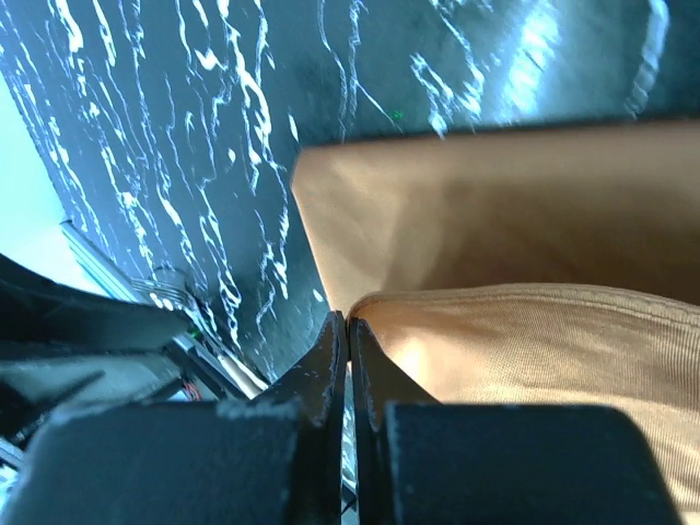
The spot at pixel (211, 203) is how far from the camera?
Roughly 10.9 inches from the viewpoint.
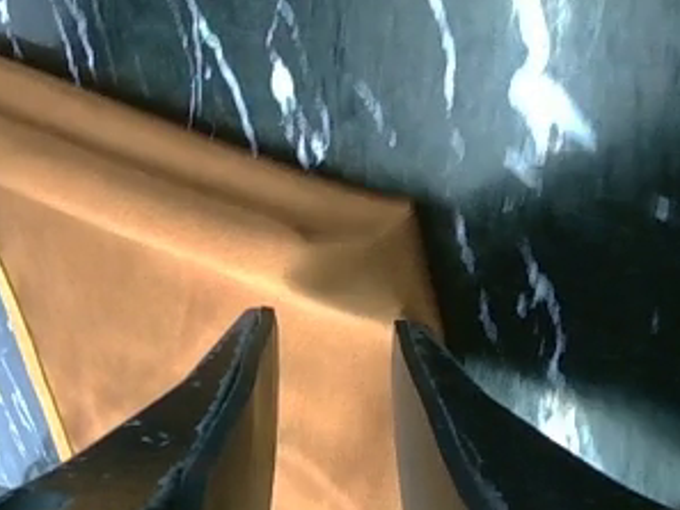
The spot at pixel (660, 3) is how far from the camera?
Roughly 3.7 inches from the viewpoint.
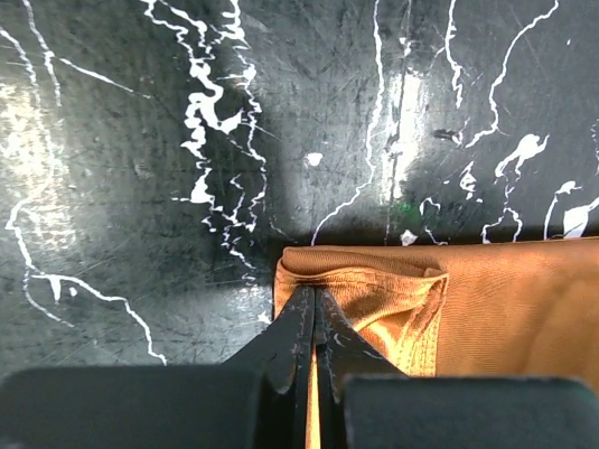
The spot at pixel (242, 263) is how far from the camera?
Roughly 5.8 inches from the viewpoint.
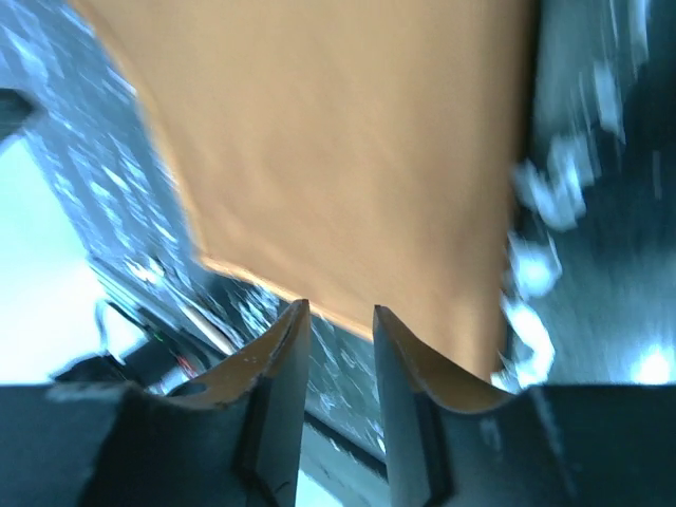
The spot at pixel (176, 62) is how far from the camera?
Roughly 9.1 inches from the viewpoint.
